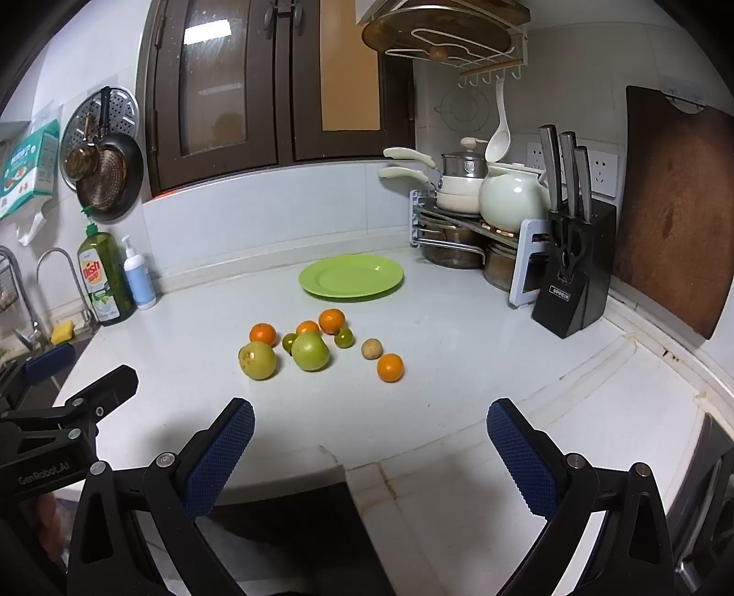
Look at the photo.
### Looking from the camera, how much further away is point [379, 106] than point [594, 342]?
Roughly 10.6 inches.

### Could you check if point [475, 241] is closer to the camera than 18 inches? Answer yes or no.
no

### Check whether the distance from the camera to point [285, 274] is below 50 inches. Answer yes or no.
yes

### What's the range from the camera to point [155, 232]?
Point [155, 232] sits about 20.8 inches away.

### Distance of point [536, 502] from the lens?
Roughly 2.5 inches from the viewpoint.

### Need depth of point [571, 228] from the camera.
Estimated at 12.2 inches.

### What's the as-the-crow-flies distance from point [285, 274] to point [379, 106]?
Roughly 21.7 inches.

